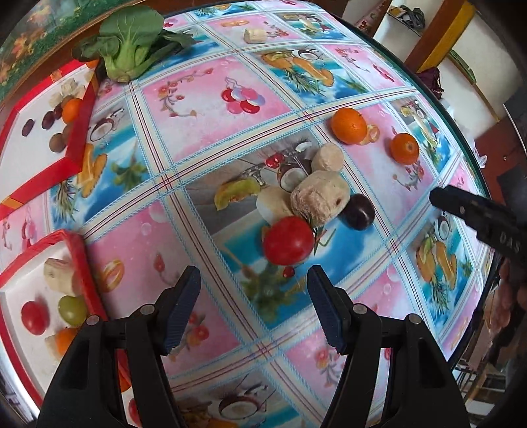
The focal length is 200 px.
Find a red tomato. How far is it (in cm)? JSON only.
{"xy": [290, 239], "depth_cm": 12.3}
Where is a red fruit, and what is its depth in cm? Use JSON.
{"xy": [158, 262], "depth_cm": 13.6}
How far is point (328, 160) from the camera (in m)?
0.142
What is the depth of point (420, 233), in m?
0.162
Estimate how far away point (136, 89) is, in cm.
17.8
